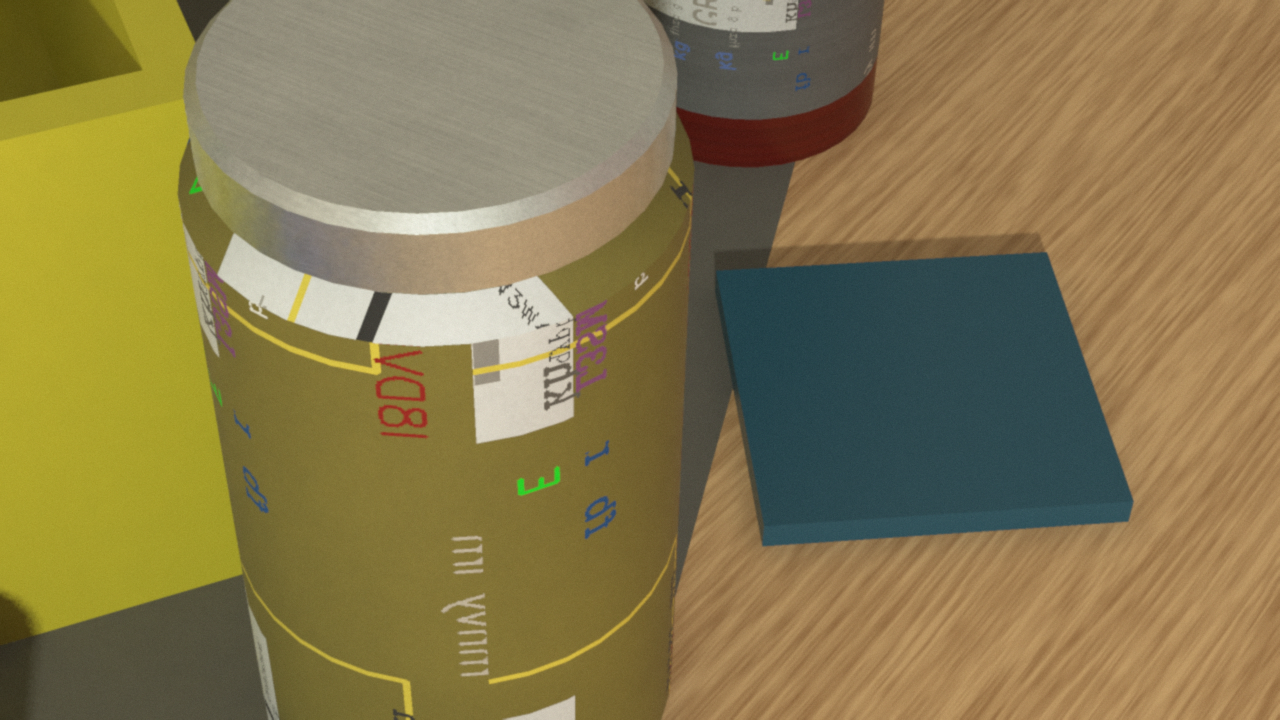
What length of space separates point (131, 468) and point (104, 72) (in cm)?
7.9

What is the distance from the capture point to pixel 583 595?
357 mm

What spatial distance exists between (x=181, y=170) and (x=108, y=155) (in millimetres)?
35

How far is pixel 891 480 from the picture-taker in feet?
1.498

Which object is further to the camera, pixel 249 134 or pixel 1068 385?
pixel 1068 385

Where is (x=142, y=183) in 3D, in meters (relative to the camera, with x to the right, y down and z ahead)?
(-0.083, -0.030, 0.369)

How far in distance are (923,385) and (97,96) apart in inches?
7.72

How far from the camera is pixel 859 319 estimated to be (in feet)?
1.611

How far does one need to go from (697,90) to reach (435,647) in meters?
0.207

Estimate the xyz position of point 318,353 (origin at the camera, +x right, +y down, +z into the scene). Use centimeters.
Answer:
(-4.6, -0.1, 31.2)

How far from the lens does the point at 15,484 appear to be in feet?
1.324

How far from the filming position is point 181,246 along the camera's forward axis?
38.1 centimetres

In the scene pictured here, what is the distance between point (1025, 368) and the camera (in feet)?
1.578

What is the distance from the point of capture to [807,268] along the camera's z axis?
0.503 meters

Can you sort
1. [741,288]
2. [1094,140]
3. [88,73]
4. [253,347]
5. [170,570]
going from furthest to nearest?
1. [1094,140]
2. [741,288]
3. [88,73]
4. [170,570]
5. [253,347]

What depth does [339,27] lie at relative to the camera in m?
0.326

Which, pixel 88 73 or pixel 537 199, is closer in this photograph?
pixel 537 199
